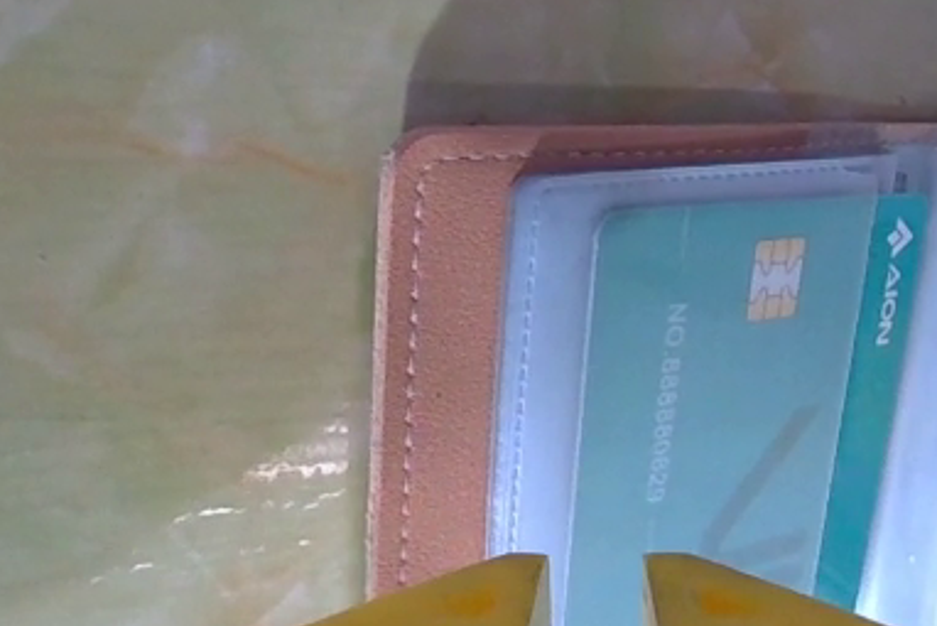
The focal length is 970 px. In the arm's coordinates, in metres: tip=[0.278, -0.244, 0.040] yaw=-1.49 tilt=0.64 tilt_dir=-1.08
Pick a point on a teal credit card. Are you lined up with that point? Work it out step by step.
Teal credit card: pixel (722, 313)
Spot straight below the gripper: (496, 457)
Offset right in the image ≈ 0.030 m
Offset up in the image ≈ 0.014 m
Image right, in the arm's axes = (cos(yaw), sin(yaw)) = (cos(-1.49), sin(-1.49)) = (0.081, -0.997)
Image up, in the arm's axes = (-sin(yaw), cos(yaw)) = (0.997, 0.081)
Move = offset right × image right + offset up × image up = 0.030 × (0.081, -0.997) + 0.014 × (0.997, 0.081) = (0.016, -0.029) m
New position = tip + move = (0.278, -0.244) + (0.016, -0.029) = (0.294, -0.273) m
Length of the move = √(0.016² + (-0.029)²) = 0.033 m
Lined up (within 0.02 m)? 0.033 ≥ 0.02, so no
